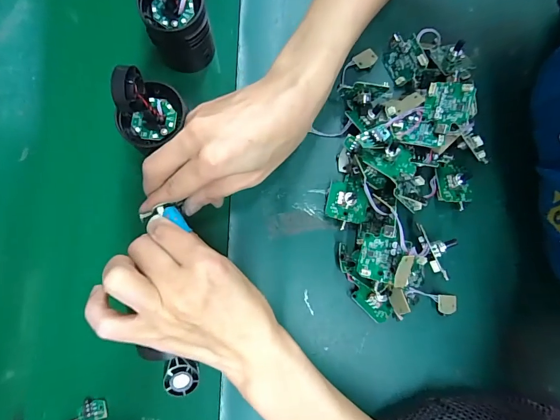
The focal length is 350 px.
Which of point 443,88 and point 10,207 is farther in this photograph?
point 10,207

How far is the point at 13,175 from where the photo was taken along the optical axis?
71.5 cm

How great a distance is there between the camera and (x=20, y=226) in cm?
72.3

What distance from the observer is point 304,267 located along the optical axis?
1.040 feet

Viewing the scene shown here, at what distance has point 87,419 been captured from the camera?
28.4 centimetres

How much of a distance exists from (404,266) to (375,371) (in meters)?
0.104

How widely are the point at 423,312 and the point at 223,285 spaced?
0.196m

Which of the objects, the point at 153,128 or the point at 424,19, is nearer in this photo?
the point at 153,128

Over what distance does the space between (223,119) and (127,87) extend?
0.066m

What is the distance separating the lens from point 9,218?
71.0 centimetres

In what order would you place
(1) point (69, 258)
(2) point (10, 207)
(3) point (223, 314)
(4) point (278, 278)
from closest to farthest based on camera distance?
(3) point (223, 314) < (4) point (278, 278) < (2) point (10, 207) < (1) point (69, 258)

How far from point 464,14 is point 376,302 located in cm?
30.7

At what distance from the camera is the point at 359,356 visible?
30.1 cm

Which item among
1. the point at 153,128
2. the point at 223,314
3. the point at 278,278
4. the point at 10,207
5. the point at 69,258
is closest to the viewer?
the point at 223,314

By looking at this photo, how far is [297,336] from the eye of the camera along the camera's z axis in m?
0.302

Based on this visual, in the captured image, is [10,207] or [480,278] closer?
[480,278]

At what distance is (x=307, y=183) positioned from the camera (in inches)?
12.84

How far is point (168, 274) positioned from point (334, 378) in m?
0.178

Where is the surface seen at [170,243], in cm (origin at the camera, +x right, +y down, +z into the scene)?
(-6.8, 2.1, 21.4)

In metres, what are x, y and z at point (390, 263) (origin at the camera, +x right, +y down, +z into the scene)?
(0.086, 0.042, 0.274)

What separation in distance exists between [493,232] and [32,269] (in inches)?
33.23

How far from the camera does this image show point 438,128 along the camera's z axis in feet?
0.987

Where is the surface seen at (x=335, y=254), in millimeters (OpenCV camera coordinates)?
(50, 40, 315)
